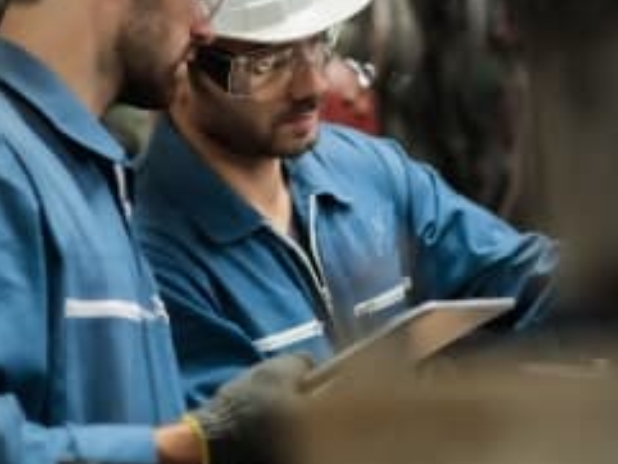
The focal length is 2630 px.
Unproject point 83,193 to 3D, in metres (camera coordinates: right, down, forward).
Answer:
(-0.30, -0.05, 3.56)

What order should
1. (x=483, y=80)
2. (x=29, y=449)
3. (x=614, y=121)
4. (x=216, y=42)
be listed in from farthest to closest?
1. (x=483, y=80)
2. (x=216, y=42)
3. (x=29, y=449)
4. (x=614, y=121)

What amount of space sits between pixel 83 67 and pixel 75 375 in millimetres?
489

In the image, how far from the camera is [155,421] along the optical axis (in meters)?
3.49

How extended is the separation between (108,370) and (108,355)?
0.02m

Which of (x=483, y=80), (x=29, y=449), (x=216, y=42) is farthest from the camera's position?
(x=483, y=80)

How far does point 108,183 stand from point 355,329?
1.30 m

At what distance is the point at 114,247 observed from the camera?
3516 mm

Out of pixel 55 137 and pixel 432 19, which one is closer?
pixel 55 137

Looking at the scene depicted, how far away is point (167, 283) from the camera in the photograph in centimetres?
465

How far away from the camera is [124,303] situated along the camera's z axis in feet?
11.4

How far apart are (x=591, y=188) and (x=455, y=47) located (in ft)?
17.6

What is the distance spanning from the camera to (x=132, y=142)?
634 centimetres

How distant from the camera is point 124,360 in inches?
135

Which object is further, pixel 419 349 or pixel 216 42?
pixel 216 42

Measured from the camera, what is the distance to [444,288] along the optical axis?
518 cm

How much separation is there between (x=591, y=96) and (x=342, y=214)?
3.37 metres

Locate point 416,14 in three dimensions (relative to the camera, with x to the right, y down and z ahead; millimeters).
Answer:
(287, -581, 6994)

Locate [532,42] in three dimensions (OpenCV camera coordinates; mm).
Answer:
(147, -125, 1731)

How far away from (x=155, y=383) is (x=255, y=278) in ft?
3.92

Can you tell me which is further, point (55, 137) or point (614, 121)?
point (55, 137)

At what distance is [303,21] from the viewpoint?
15.6ft

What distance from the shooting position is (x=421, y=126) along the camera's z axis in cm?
700
